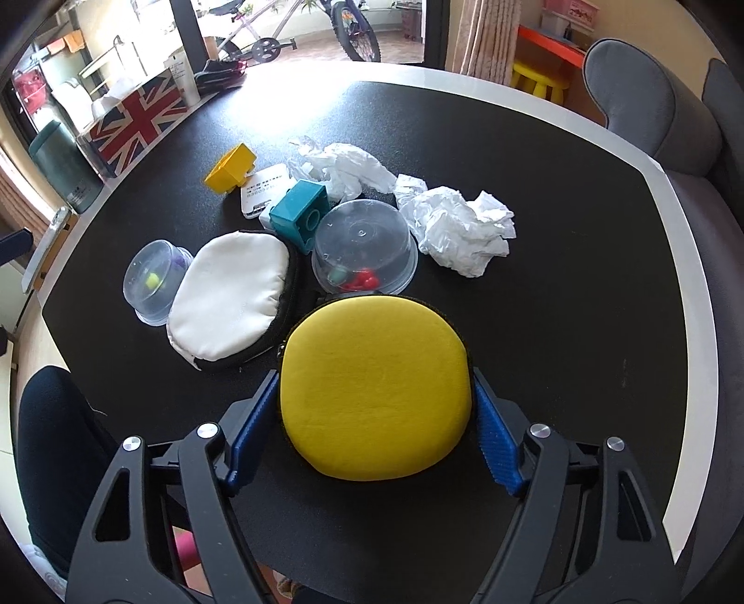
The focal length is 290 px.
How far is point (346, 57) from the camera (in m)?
1.406
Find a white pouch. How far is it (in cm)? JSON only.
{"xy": [230, 300], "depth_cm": 14.0}
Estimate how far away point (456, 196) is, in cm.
14.1
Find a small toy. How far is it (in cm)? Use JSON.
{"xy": [156, 281], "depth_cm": 14.3}
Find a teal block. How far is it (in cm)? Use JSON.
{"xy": [300, 214], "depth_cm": 14.5}
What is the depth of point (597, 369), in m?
0.127
